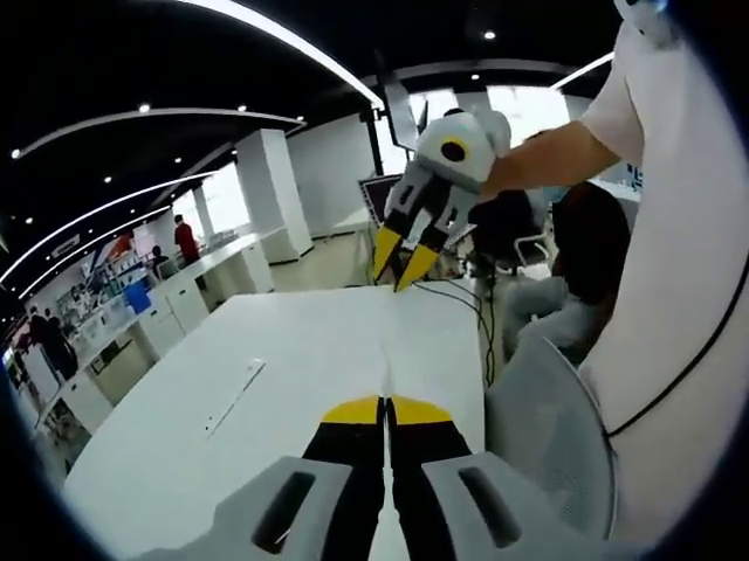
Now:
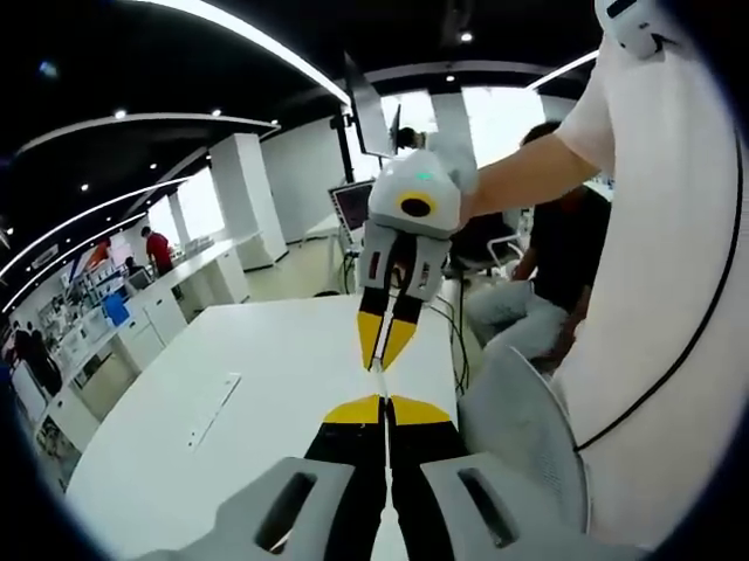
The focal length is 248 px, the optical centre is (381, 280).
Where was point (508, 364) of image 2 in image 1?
[538, 352]
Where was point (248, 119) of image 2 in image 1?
[274, 115]
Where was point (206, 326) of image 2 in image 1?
[229, 315]
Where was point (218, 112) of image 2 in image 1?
[243, 108]
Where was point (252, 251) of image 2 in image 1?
[277, 246]
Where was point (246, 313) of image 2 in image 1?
[270, 303]
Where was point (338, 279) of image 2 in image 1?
[363, 273]
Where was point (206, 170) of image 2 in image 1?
[231, 164]
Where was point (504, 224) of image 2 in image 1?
[531, 224]
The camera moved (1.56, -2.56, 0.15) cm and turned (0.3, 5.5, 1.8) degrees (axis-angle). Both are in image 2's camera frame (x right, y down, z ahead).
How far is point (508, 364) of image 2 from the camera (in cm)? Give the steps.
In image 1: (538, 352)
Lens distortion: too large to triangulate
Depth by eye ≈ 33.2 cm
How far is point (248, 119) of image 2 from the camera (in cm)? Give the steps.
In image 1: (274, 115)
Lens distortion: too large to triangulate
Depth by eye ≈ 301.2 cm
